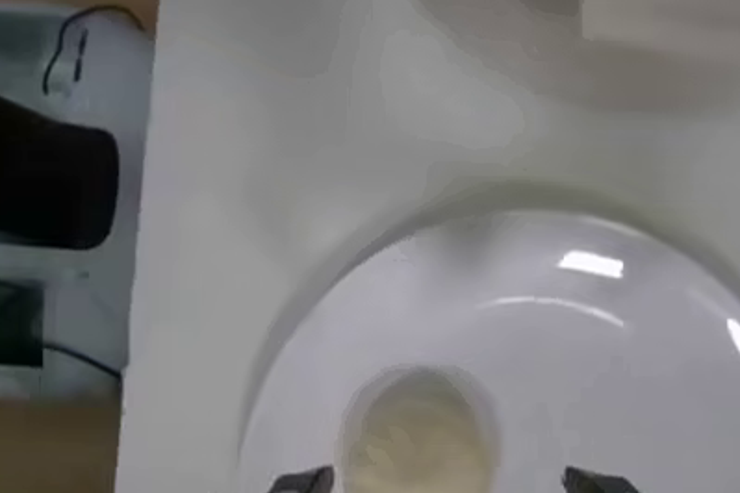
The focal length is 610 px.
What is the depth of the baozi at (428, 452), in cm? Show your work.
Real size: about 8.1 cm
Edges: (347, 452), (494, 452)
Size in pixels = 494 - 347 = 147 px
Distance = focal length * real size / size in pixels = 610 * 8.1 / 147 = 33.6 cm
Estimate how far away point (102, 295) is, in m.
0.826
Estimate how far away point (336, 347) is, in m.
0.328
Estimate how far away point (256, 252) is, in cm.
34.3
